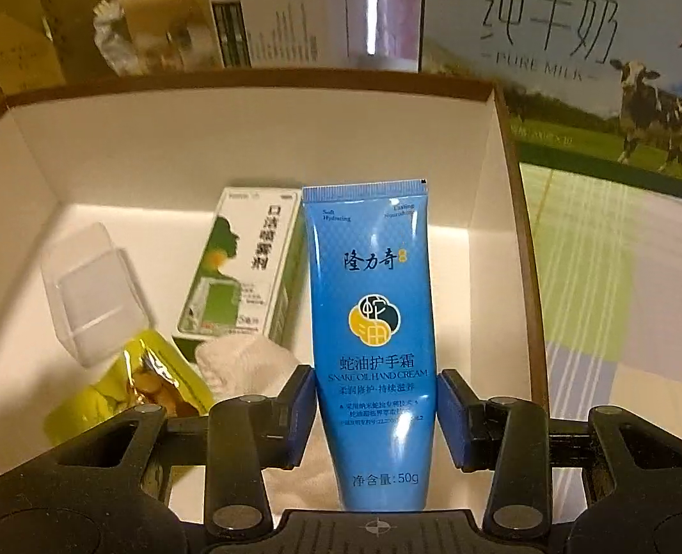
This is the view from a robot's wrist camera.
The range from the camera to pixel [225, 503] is 63 mm.
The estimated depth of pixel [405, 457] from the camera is 130 mm.
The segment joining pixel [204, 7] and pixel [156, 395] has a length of 285 mm.
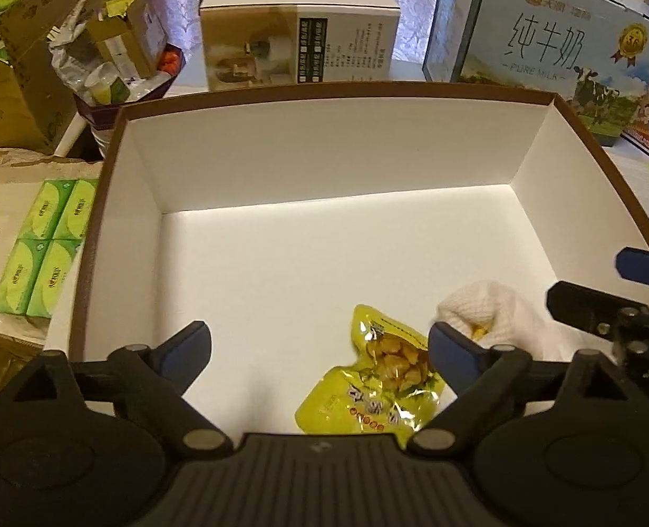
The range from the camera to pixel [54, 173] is 695 mm.
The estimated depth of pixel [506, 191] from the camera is 360 mm.
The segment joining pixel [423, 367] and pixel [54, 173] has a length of 830 mm.
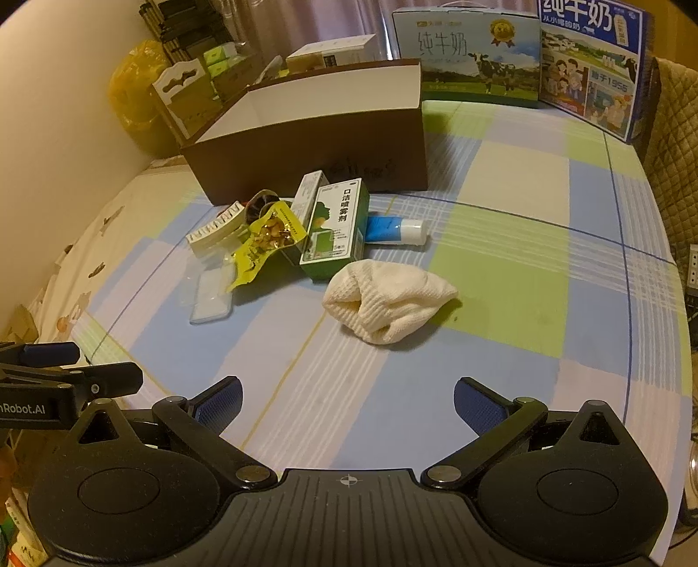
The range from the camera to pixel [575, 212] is 327 mm.
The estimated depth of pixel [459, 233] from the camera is 347 mm.
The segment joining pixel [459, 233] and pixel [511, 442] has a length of 315 mm.
